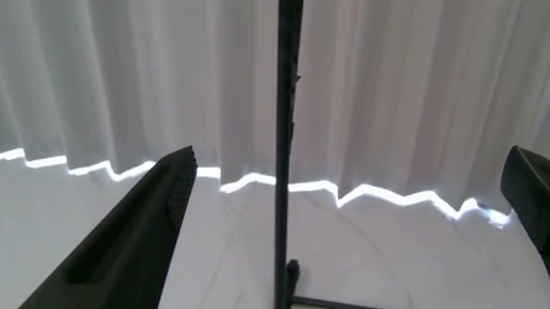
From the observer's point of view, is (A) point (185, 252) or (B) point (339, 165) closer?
(A) point (185, 252)

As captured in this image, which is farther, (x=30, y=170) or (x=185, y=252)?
(x=30, y=170)

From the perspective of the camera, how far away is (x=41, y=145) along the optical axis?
158.3 centimetres

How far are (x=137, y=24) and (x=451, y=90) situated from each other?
3.356 ft

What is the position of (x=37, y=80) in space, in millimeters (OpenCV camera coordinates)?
(-814, -253, 1483)

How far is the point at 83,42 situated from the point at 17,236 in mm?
640

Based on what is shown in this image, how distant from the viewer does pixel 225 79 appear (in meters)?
1.335

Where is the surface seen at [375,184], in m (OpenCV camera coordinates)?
(0.366, 0.110, 1.448)

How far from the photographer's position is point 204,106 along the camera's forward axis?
1.421 meters

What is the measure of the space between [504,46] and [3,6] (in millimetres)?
1556

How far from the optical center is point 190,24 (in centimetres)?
130.1

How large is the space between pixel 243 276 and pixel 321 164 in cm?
52.2

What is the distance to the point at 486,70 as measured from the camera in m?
1.182

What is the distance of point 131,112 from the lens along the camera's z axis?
1.476 m

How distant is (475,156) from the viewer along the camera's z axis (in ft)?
4.243

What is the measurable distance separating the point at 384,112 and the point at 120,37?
89.0 cm

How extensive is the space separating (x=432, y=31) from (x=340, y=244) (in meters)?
0.699

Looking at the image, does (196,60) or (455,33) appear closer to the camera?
(455,33)

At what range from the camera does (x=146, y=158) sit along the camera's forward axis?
1.554m

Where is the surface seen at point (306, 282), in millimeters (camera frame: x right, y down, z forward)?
(85, 354, 1091)

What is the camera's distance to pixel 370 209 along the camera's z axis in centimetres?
138.1
